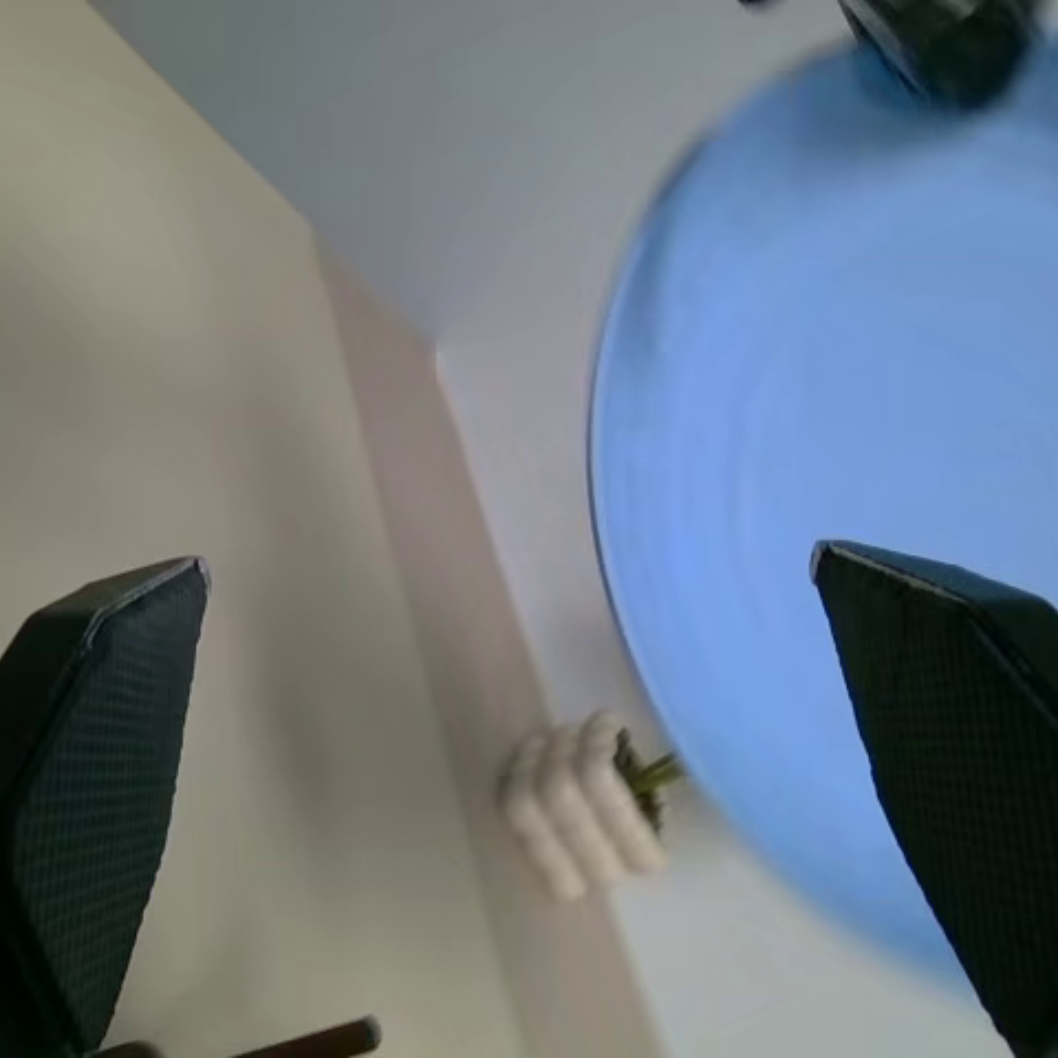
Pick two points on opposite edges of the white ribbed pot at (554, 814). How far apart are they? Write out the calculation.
Actual size: about 7.8 cm
Edge pixels: (509, 830), (628, 790)
Size in the image = sqrt((628 - 509)^2 + (830 - 790)^2) = 126 px
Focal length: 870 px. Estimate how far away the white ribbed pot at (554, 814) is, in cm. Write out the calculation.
Distance from the camera = focal length * actual size / size in the image = 870 * 7.8 / 126 = 53.9 cm
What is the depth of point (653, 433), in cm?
18.2
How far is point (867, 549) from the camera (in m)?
0.10
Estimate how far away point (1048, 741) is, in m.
0.06
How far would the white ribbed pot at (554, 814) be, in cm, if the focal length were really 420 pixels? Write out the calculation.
Distance from the camera = focal length * actual size / size in the image = 420 * 7.8 / 126 = 26.0 cm
